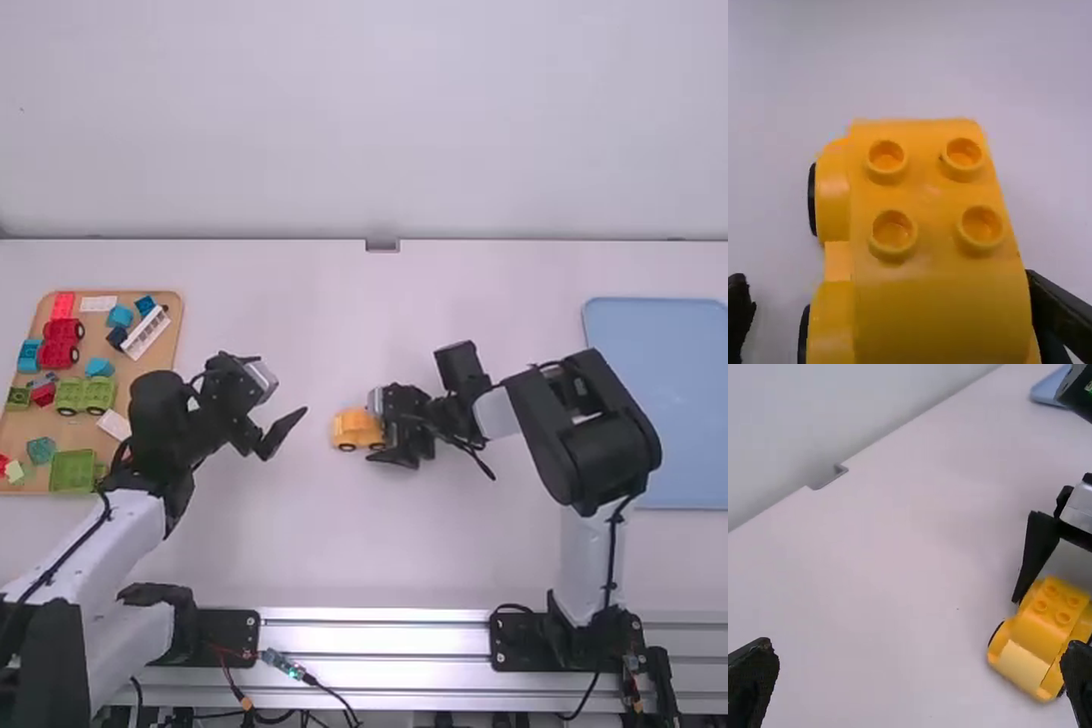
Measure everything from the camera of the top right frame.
Which side of the fingers is the yellow car at pixel x=936, y=307 on, and how far over? -> Right by 1.1 cm.
Compute the depth of the yellow car at pixel x=936, y=307 in camera coordinates. -> 6.7 cm.
